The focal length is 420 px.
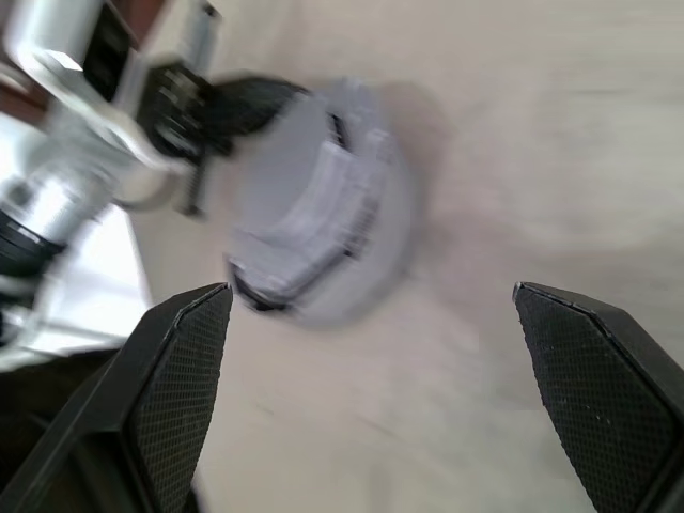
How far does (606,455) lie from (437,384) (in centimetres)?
8.0

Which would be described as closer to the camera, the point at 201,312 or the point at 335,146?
the point at 201,312

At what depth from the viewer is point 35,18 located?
0.591 ft

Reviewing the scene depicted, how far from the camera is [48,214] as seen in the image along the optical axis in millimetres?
288

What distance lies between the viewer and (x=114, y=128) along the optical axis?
22.1cm

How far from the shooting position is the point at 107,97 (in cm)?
21.1

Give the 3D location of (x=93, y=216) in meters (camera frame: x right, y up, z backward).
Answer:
(-0.180, 0.031, -0.313)

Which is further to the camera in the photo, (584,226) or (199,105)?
(199,105)

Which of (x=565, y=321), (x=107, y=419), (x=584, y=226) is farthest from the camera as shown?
(x=584, y=226)

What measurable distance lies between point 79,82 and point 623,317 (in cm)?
22.8

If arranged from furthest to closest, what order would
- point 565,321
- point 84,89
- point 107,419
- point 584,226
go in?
point 84,89, point 584,226, point 565,321, point 107,419

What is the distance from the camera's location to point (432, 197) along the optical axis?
170mm

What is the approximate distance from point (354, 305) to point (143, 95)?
0.538ft

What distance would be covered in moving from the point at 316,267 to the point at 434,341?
50 mm

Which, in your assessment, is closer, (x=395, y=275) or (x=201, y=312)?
(x=201, y=312)

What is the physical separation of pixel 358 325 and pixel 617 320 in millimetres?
113

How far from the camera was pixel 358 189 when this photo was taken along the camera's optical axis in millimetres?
148

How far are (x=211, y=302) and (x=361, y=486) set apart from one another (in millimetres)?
109

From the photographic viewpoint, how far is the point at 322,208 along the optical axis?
0.147m

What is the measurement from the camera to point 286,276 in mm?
157

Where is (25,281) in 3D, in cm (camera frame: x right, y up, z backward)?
(-22.7, -1.7, -30.6)

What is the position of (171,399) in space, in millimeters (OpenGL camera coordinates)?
(-26, -22, -66)

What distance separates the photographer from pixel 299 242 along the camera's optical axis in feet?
0.499
